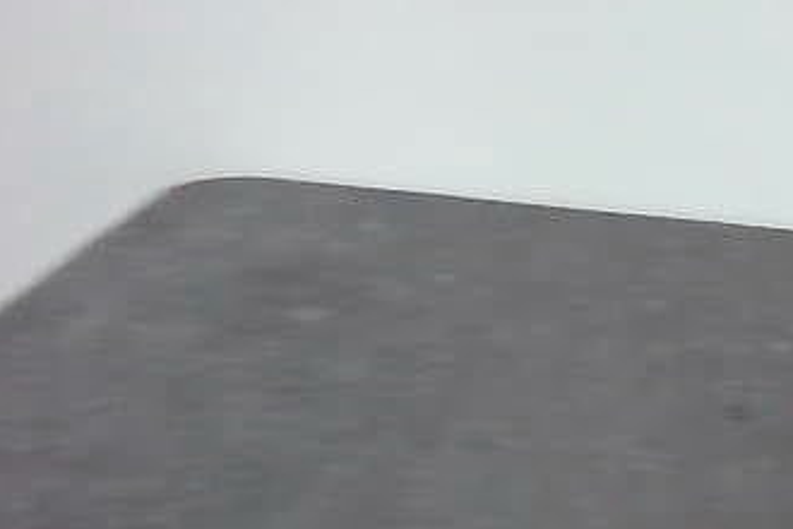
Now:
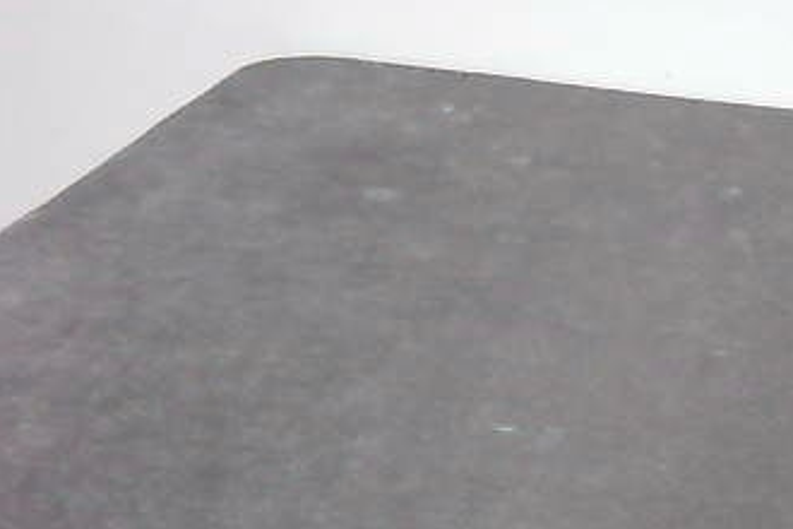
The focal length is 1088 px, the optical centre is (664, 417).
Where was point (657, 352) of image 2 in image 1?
[583, 468]
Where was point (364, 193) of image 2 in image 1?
[289, 314]
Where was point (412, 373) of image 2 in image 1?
[337, 499]
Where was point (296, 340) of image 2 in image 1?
[219, 467]
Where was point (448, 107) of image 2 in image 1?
[374, 224]
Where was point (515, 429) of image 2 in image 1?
out of view
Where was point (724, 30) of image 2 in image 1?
[644, 148]
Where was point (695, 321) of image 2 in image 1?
[621, 435]
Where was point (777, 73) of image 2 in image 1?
[696, 188]
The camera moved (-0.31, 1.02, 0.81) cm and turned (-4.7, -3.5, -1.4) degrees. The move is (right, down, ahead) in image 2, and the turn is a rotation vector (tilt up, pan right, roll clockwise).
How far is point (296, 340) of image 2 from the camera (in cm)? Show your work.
In image 1: (219, 467)
Lens distortion: small
Corrected for the turn = (219, 467) rotated by (4.7, 3.5, 1.4) degrees = (295, 368)
Shift in y = 368 - 340 = 28 px
Pixels from centre = 368 - 417 = -49 px
Depth = (focal length * move down - pixels from centre * move ahead) / shift = (1088 * 1.02 - (-49) * 0.81) / 28 = (1109.76 - (-39.69)) / 28 = 1149.45 / 28 = 41.1 cm
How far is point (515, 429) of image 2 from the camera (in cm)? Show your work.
In image 1: out of view, so can't triangulate
Depth by eye: about 37.6 cm
